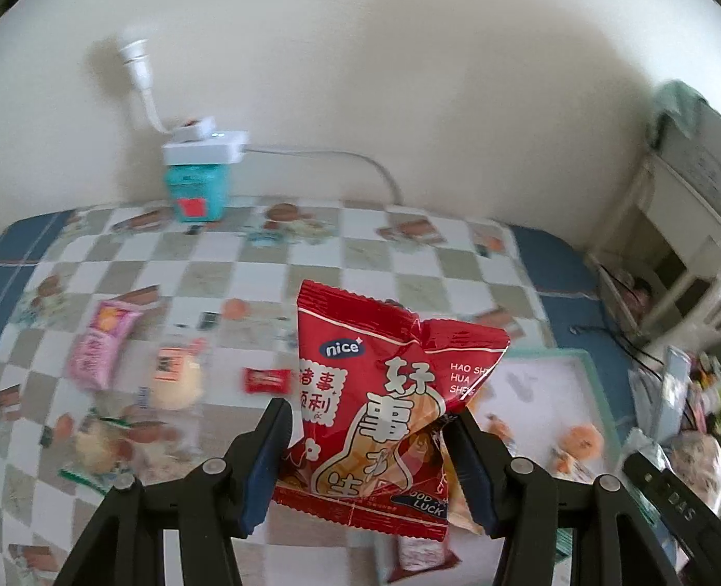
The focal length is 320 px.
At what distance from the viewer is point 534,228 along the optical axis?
556 millimetres

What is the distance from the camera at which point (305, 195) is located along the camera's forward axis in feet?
1.599

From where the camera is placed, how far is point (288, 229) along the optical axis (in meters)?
0.433

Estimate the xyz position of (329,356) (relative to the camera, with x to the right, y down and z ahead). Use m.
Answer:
(-0.009, 0.018, 0.090)

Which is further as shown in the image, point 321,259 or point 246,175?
point 246,175

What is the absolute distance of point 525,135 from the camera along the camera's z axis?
1.360 ft

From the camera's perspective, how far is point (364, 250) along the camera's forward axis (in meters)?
0.425

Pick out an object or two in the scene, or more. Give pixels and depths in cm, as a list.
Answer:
- desk (397, 278): 39.9 cm
- red peanut bag (386, 397): 8.5 cm

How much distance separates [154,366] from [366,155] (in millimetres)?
391

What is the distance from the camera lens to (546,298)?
42.5cm

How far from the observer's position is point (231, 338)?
0.307 m

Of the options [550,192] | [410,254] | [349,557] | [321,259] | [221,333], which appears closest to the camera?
[349,557]

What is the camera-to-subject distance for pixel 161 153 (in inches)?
15.52

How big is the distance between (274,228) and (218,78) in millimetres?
238

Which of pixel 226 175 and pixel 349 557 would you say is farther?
pixel 226 175

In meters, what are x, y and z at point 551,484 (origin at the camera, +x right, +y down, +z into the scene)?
(0.047, 0.046, 0.057)

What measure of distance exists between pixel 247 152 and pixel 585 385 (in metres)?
0.567
